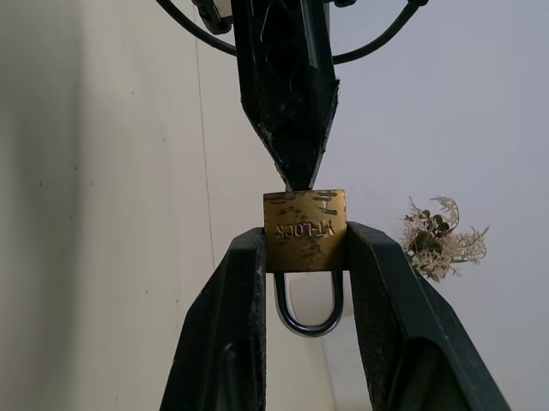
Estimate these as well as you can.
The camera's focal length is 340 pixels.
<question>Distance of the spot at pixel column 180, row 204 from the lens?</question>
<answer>28.9 cm</answer>
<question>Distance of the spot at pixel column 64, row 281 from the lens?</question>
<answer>16.7 cm</answer>
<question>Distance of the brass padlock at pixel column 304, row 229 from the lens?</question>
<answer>9.9 cm</answer>
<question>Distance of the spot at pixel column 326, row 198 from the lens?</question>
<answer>9.9 cm</answer>
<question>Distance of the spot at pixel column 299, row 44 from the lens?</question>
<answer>9.3 cm</answer>
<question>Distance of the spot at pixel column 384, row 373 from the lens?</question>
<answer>6.6 cm</answer>
